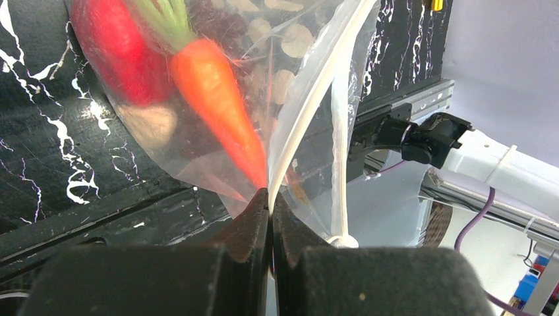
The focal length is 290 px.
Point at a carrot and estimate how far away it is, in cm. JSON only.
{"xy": [202, 76], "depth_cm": 20.2}
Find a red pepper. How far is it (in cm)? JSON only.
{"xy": [128, 64], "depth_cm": 22.0}
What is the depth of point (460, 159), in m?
0.441
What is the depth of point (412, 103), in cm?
62.4
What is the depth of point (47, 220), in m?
0.273
